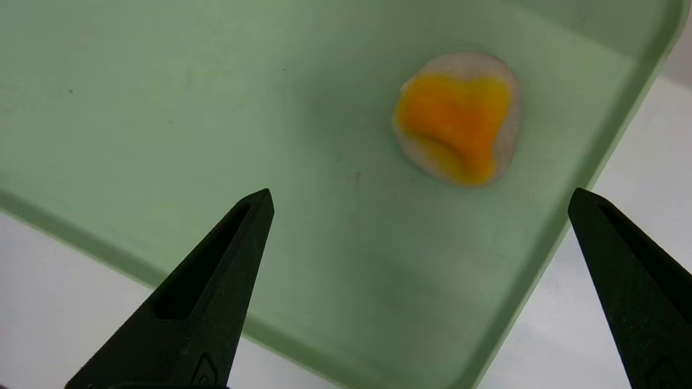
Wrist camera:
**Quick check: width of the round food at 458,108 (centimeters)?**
Just about 5.5 centimeters.

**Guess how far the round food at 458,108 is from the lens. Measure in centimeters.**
The depth is 16.0 centimeters.

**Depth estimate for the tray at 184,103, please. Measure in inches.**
It's 8.7 inches away.

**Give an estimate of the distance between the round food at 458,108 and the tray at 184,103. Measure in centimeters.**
Straight line: 16.0 centimeters.

